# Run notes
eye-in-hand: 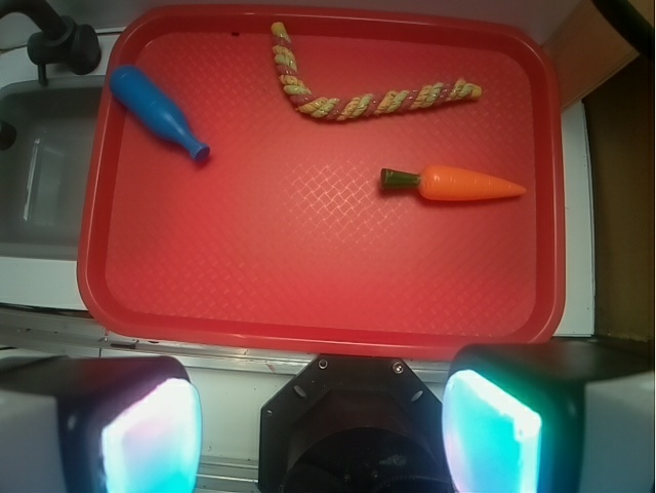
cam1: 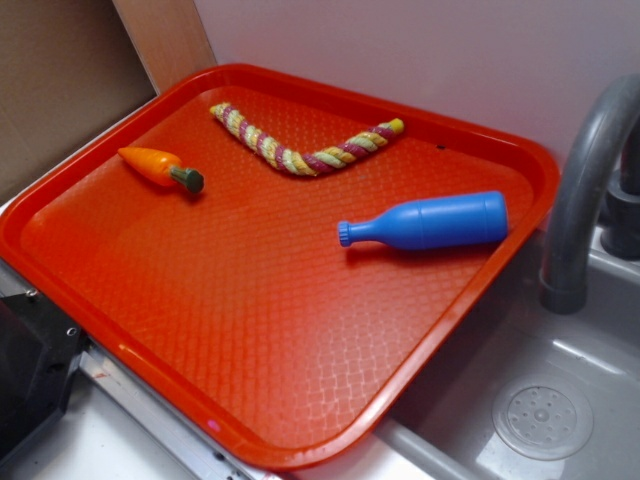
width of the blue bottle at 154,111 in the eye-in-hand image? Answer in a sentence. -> It's about 33 millimetres across.
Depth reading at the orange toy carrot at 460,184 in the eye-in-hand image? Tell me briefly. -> 285 millimetres, roughly.
